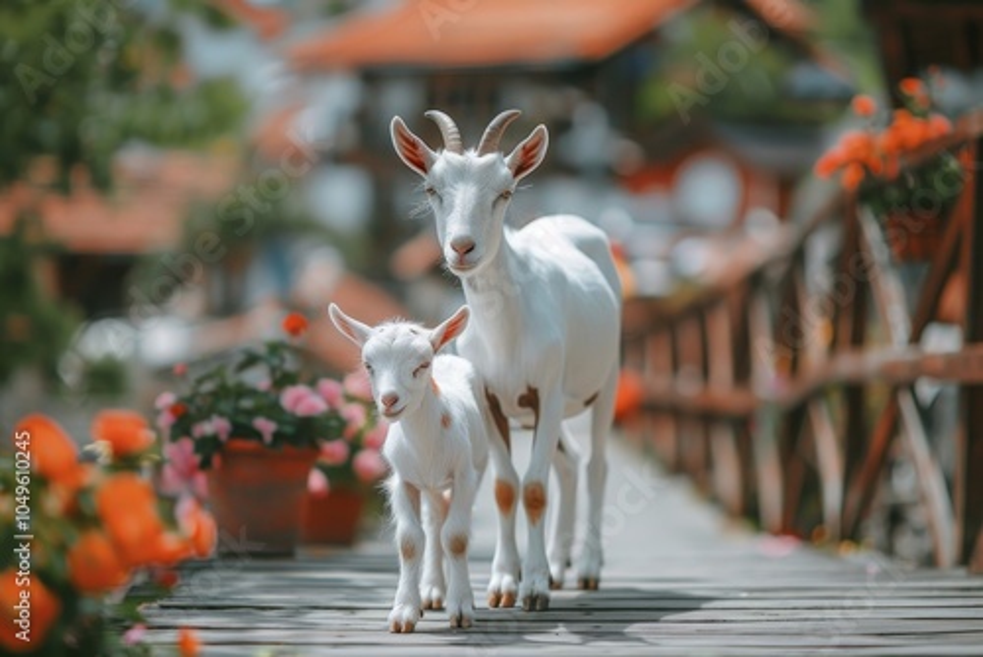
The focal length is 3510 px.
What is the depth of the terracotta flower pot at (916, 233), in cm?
1754.7
